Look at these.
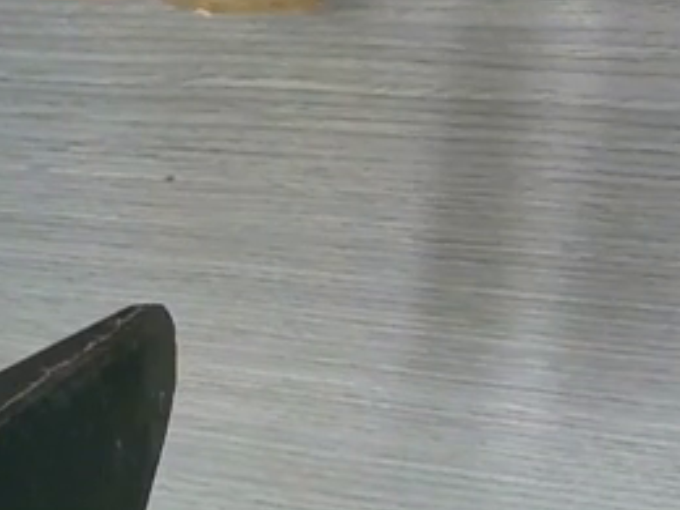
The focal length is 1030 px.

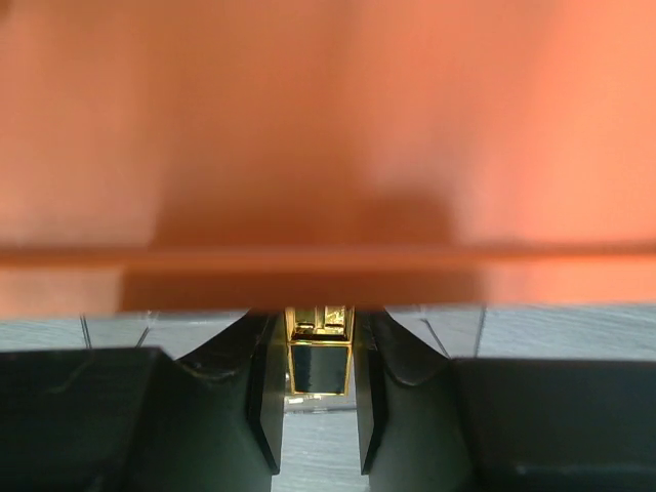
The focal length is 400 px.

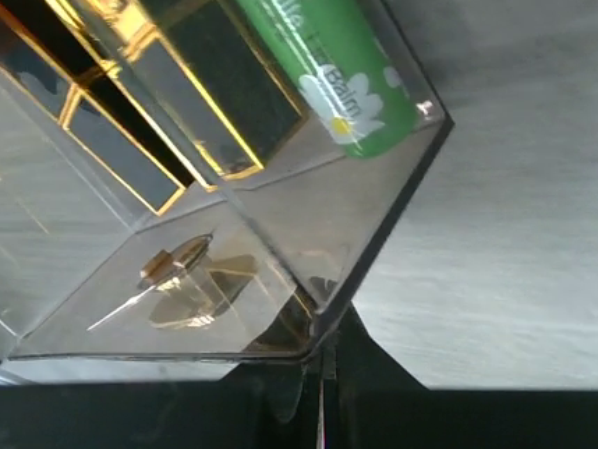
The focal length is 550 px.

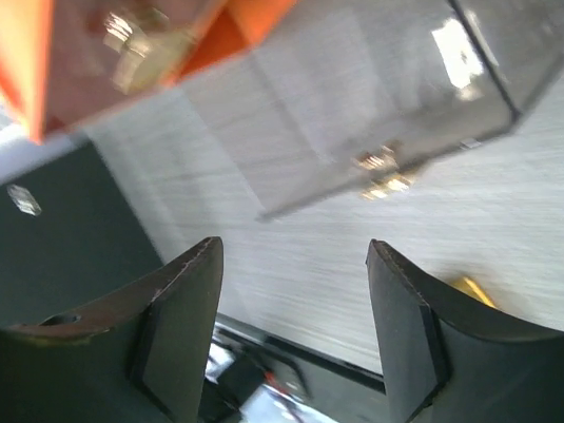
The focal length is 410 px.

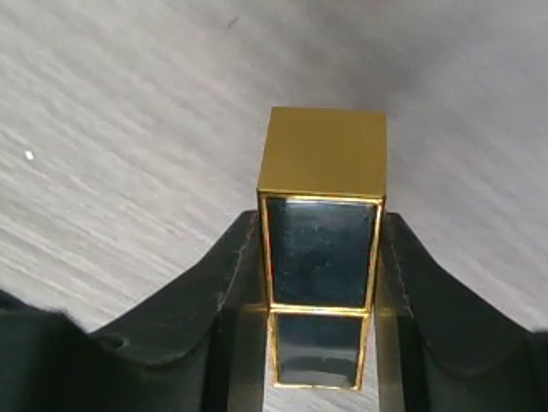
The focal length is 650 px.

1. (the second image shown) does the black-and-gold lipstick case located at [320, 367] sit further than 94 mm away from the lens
Yep.
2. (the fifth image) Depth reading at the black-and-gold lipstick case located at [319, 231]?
120 mm.
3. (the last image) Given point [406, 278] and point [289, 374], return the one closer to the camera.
Point [406, 278].
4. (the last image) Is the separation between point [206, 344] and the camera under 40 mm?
Nope.
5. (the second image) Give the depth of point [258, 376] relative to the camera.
75 mm.
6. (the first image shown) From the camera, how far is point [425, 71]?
281 mm.
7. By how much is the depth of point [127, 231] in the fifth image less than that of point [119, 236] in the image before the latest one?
449 mm.
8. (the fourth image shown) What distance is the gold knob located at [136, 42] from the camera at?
150 mm.
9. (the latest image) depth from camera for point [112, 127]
176 mm.
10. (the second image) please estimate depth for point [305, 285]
60 mm.
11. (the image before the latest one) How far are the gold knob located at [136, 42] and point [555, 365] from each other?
156 mm.
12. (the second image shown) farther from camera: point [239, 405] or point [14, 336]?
Point [14, 336].
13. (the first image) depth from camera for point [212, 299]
306 mm.
